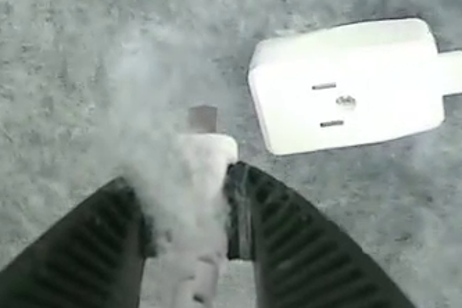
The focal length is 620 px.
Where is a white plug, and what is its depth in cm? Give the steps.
Position in the image: (357, 83)
Edge pixels: (350, 26), (371, 143)
Apparent size = √((371 − 350)² + (143 − 26)²) = 119 px
Real size ≈ 3.3 cm
Distance from the camera = focal length × real size ÷ apparent size = 620 × 3.3 ÷ 119 = 17.2 cm
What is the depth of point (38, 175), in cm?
20.5
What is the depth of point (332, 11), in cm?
17.8
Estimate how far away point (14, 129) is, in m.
0.20
